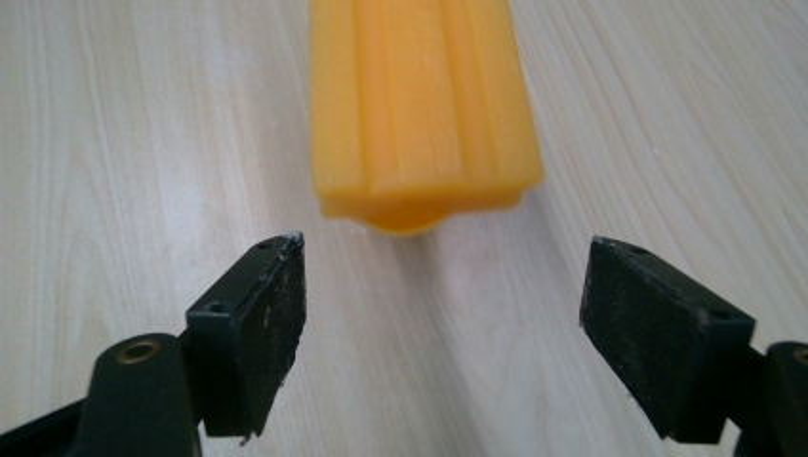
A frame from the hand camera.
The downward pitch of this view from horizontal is 73 degrees.
